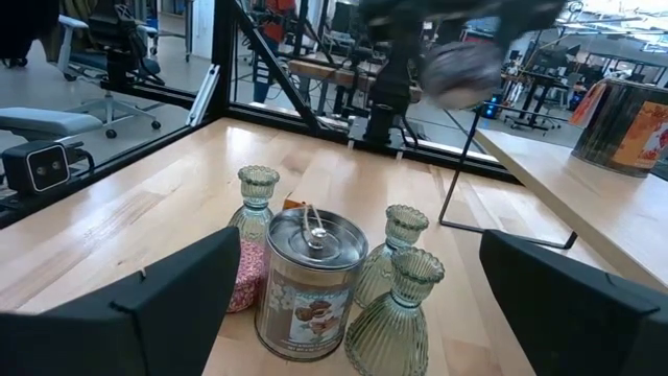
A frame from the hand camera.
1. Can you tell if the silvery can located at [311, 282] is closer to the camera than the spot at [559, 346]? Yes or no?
no
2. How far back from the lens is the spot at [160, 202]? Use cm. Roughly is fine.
41 cm
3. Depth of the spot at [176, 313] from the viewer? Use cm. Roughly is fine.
7 cm
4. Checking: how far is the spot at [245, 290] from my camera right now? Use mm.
269 mm
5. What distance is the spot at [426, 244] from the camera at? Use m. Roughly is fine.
0.44 m
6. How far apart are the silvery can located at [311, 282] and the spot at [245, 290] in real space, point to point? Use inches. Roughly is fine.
3 in
